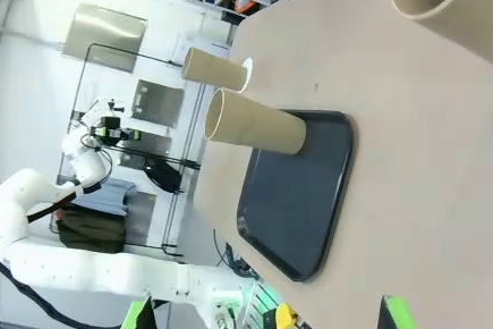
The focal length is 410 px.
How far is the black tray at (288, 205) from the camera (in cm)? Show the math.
Real size ≈ 26.0 cm
Edge pixels: (274, 263), (314, 112)
Size in pixels = sqrt((314 - 274)^2 + (263 - 112)^2) = 156 px
Distance from the camera = focal length * real size / size in pixels = 410 * 26.0 / 156 = 68.3 cm
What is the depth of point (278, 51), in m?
0.869
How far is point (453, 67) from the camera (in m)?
0.412
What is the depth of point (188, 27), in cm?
419.7
